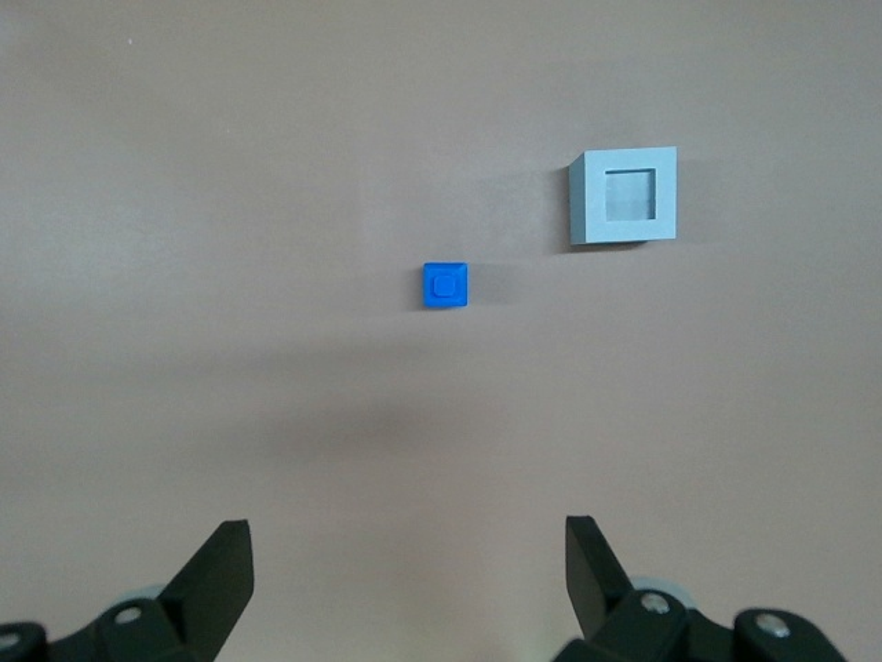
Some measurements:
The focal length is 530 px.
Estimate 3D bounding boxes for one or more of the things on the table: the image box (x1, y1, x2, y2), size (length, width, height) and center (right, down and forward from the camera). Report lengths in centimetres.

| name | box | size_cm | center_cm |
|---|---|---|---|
| light blue square box | [569, 146, 677, 245] | [9.5, 9.0, 7.8] | [18.7, -14.0, 56.5] |

